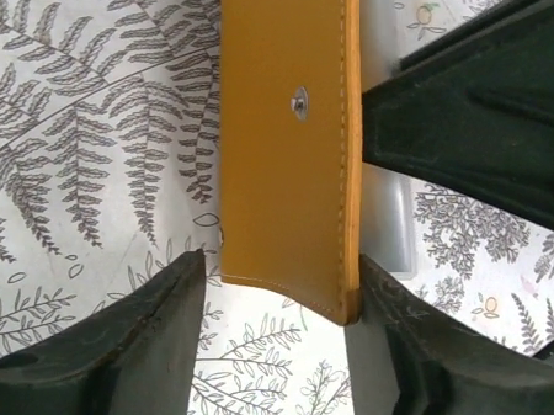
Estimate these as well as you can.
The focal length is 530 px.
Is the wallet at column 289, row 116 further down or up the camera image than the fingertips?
Up.
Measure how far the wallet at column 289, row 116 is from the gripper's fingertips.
1.6 in.
